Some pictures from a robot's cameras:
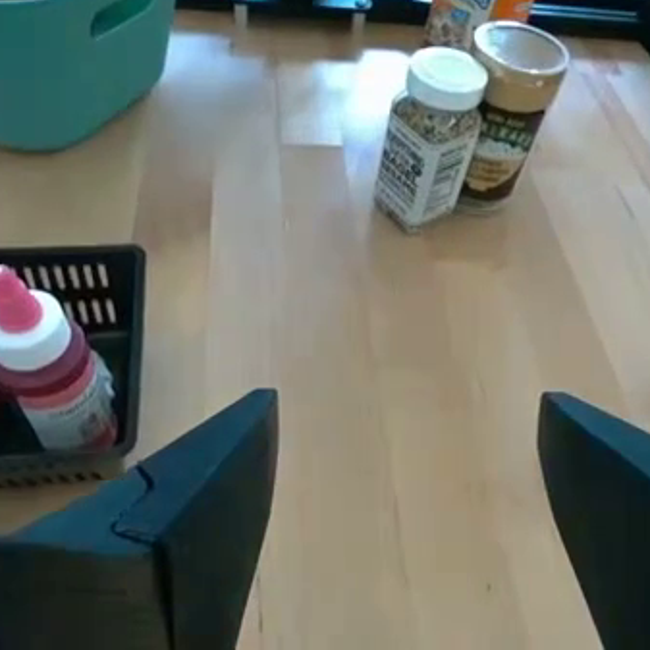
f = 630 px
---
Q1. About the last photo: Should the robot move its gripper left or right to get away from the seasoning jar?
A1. left

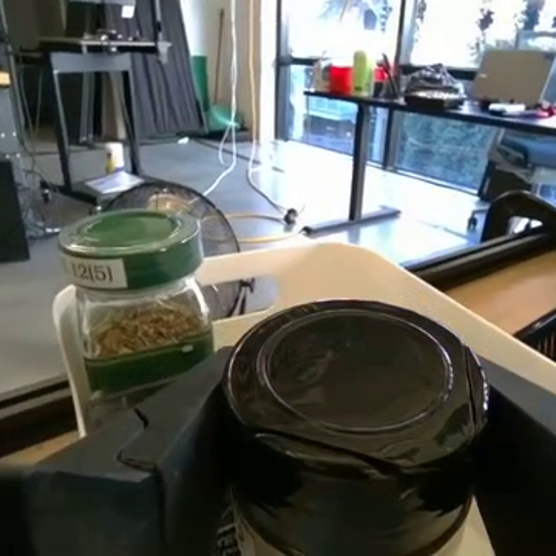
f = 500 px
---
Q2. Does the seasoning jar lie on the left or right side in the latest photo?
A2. left

